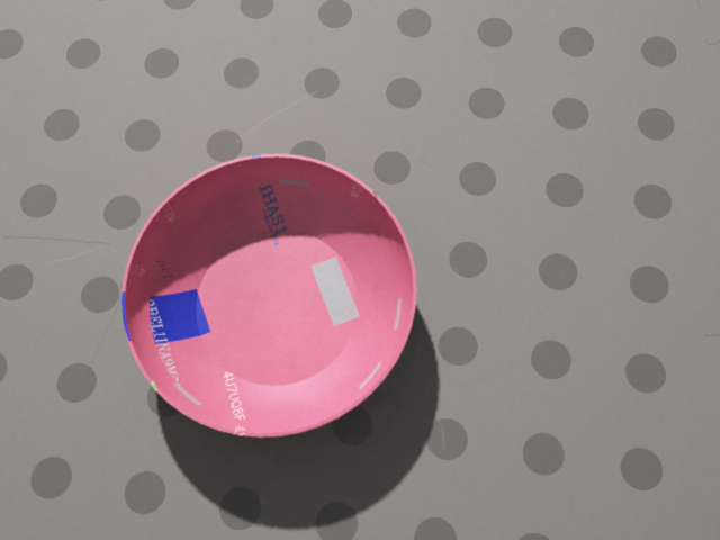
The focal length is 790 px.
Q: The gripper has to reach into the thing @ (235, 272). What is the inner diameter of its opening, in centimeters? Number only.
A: 8.9
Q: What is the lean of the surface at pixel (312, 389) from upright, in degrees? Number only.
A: 61
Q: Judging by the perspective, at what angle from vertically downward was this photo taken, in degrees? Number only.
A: 18
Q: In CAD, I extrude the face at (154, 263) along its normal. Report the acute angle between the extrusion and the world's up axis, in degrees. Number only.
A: 51
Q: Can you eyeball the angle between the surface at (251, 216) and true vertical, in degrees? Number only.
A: 60
